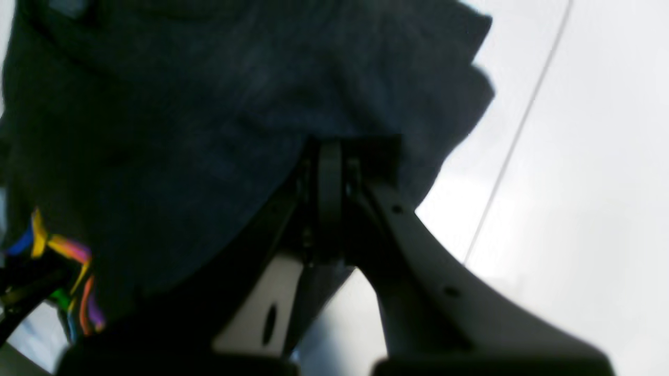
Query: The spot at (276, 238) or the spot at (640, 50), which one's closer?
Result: spot at (276, 238)
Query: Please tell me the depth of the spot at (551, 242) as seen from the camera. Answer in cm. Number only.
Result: 13.0
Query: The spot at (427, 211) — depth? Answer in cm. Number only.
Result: 13.5
